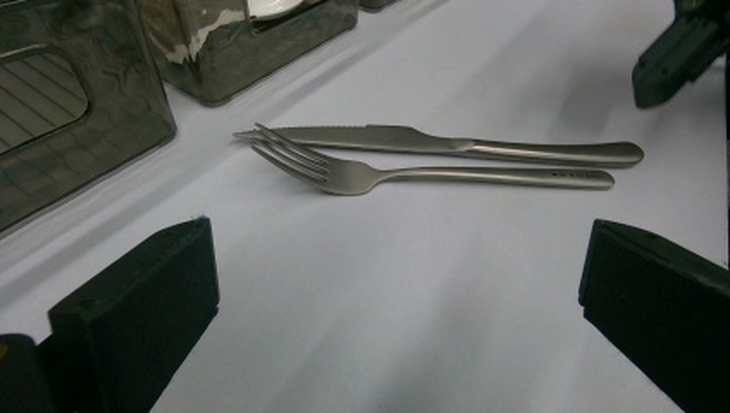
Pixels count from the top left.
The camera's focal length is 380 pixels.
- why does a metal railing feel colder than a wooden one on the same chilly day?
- metal conducts heat away from your hand faster than wood does, so it feels colder even at the same temperature.
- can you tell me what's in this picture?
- a fork and a knife lie next to each other on a white surface, with some see-through grayish bins behind them and dark gripper fingers at the edges.
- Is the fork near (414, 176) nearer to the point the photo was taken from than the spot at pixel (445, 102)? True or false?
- True
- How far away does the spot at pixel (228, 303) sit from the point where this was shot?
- 14.4 cm
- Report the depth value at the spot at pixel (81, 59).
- 14.3 cm
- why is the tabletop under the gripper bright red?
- it isn't red, the surface is white.
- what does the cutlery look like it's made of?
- metal, probably stainless steel
